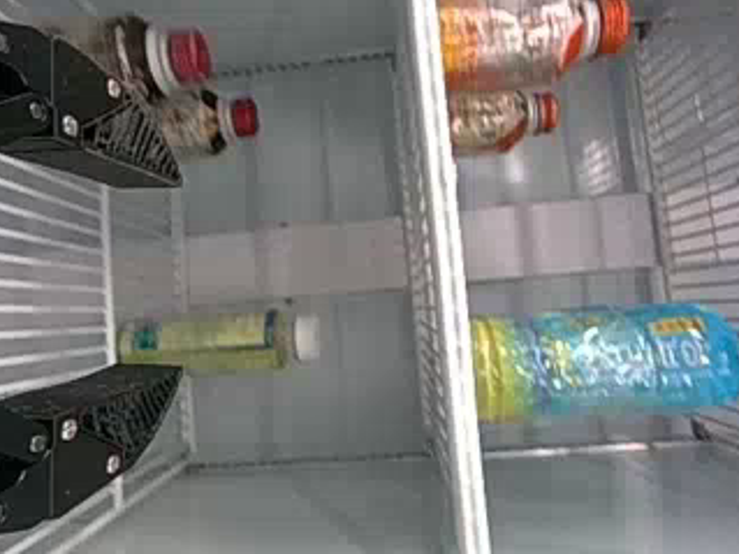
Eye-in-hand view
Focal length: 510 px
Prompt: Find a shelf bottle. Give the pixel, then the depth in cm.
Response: (218, 341), 43.0 cm

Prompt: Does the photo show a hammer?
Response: no

